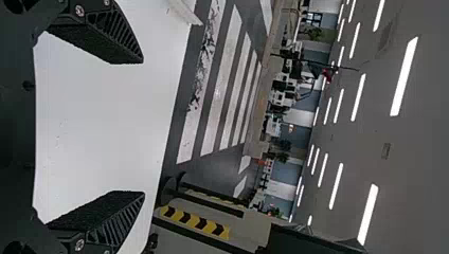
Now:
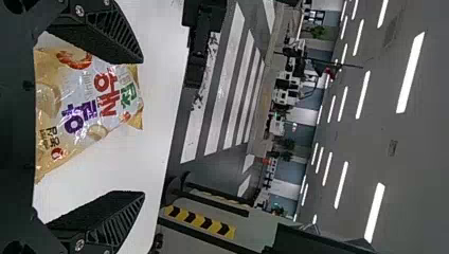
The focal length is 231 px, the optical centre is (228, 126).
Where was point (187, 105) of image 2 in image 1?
[184, 106]
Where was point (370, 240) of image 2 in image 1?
[363, 240]
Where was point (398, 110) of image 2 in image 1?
[392, 113]
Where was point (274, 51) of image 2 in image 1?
[271, 53]
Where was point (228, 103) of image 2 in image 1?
[224, 104]
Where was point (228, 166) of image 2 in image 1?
[224, 167]
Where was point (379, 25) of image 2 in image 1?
[375, 29]
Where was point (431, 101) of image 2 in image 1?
[423, 104]
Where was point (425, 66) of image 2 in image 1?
[418, 70]
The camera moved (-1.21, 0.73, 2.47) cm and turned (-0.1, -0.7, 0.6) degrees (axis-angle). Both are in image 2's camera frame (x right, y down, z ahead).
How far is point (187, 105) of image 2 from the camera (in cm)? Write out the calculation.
In image 1: (184, 106)
Lens distortion: small
Without the rotation = (184, 106) rotated by (0.1, 0.7, -0.6) degrees = (187, 106)
Parallax in y = 106 − 105 = 1 px, too small to triangulate
Depth ≈ 251.1 cm
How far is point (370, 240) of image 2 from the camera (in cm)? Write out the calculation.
In image 1: (363, 240)
Lens distortion: small
Without the rotation = (363, 240) rotated by (0.1, 0.7, -0.6) degrees = (368, 239)
Parallax in x = 368 − 370 = -2 px, too small to triangulate
Depth ≈ 359.7 cm
